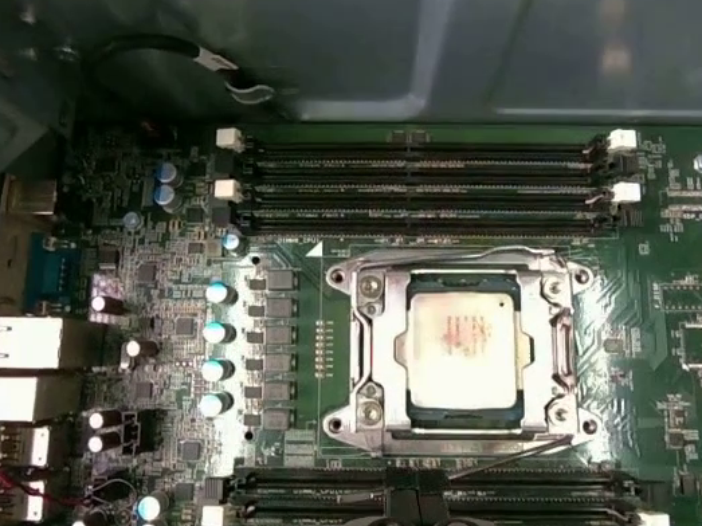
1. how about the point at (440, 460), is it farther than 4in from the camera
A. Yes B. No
A
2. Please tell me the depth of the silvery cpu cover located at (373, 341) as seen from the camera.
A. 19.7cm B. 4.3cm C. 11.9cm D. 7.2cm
A
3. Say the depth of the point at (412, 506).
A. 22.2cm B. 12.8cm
B
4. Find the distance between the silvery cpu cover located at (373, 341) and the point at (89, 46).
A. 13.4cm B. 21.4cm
A
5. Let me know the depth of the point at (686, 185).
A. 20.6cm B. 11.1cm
A
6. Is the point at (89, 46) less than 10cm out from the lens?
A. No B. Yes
A
